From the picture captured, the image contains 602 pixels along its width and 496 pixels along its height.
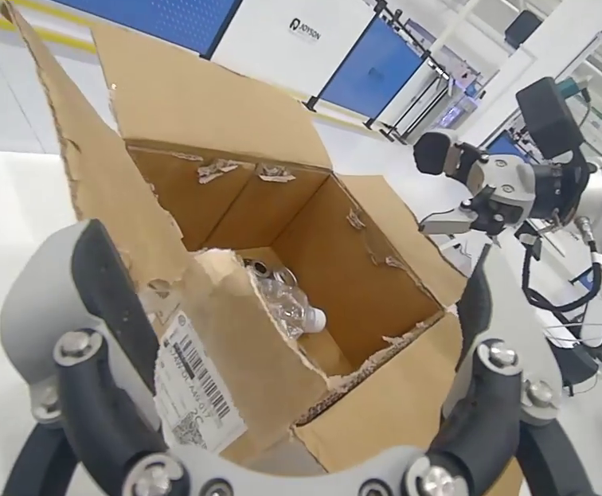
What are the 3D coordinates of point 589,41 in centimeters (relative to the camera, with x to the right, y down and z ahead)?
(431.9, -309.5, 535.6)

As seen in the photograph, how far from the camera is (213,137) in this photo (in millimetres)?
353

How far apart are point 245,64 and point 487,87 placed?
200.34 inches

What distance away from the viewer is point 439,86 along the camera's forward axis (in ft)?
16.61

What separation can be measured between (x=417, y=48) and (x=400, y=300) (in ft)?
14.17

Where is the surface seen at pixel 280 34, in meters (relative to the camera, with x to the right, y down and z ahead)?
(-0.149, -1.575, 2.713)

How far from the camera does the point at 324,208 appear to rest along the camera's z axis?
20.88 inches

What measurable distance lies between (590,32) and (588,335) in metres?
5.29

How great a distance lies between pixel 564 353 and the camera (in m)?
2.45

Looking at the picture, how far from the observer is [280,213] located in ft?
1.74

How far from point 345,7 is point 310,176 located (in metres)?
3.00

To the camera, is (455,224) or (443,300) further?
(443,300)

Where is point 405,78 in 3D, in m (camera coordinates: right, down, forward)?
(1.222, -1.979, 4.341)

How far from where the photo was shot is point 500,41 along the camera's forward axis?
7.02m

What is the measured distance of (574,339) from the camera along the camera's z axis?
2.46 meters

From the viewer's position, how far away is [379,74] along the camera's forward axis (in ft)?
13.03

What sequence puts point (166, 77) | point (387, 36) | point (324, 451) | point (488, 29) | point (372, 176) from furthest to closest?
point (488, 29) → point (387, 36) → point (372, 176) → point (166, 77) → point (324, 451)

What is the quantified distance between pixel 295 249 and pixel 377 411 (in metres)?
0.33

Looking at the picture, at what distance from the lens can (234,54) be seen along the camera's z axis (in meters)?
2.61

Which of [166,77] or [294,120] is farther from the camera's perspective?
[294,120]

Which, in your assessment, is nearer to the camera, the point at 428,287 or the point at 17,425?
the point at 17,425

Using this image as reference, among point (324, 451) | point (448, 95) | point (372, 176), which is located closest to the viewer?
point (324, 451)

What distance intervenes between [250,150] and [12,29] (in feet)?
6.42
